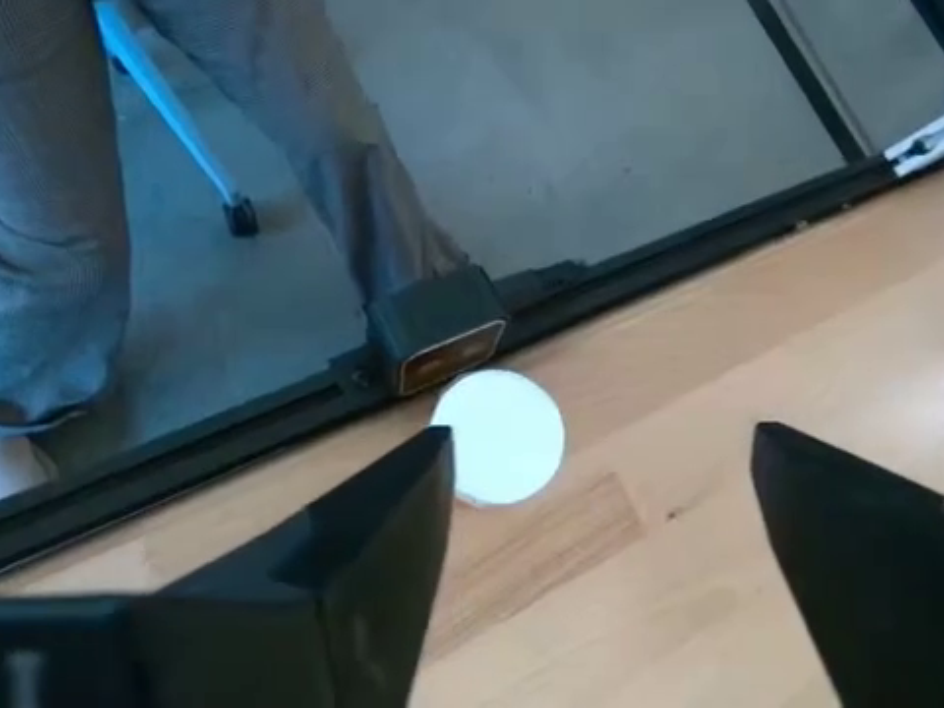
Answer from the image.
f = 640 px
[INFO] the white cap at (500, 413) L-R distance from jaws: left 1.1 in
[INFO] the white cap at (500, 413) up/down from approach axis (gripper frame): down 1.7 in
